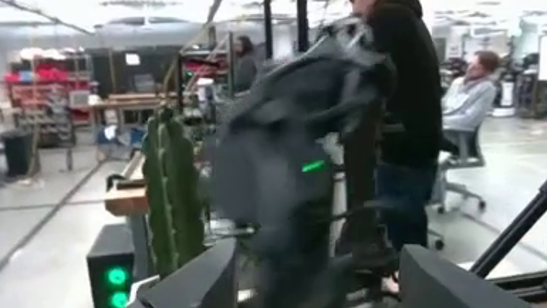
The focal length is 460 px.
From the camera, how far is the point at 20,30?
17.480 ft

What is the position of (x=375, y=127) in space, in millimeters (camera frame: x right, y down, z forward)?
(136, -35, 613)

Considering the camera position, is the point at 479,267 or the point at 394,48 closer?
the point at 479,267

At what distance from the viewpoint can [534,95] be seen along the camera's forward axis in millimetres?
5101

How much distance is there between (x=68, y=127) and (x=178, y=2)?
1.96m

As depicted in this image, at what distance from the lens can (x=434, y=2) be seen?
5051mm

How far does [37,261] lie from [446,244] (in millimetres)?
2957

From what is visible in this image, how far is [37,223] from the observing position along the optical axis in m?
4.24

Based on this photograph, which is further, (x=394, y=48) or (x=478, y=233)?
(x=478, y=233)

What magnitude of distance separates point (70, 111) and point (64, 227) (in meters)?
1.93

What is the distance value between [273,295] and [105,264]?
2.01 meters

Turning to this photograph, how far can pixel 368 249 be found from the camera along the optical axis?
26.04 inches

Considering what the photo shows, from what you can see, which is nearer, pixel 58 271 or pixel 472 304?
pixel 472 304

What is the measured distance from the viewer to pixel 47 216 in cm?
443.5

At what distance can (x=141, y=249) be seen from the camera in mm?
1785

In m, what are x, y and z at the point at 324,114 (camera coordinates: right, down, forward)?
(0.035, -0.027, 0.316)

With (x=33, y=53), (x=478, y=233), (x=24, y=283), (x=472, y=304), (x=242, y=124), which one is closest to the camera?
(x=472, y=304)

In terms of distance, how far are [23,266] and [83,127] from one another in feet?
8.66

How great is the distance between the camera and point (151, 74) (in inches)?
219.80

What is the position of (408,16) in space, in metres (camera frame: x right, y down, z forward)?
(0.580, -0.588, 2.000)

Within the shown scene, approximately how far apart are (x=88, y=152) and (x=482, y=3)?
4852 millimetres

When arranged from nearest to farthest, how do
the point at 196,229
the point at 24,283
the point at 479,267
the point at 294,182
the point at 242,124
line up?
1. the point at 294,182
2. the point at 242,124
3. the point at 196,229
4. the point at 479,267
5. the point at 24,283

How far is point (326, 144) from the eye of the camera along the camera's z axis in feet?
0.97
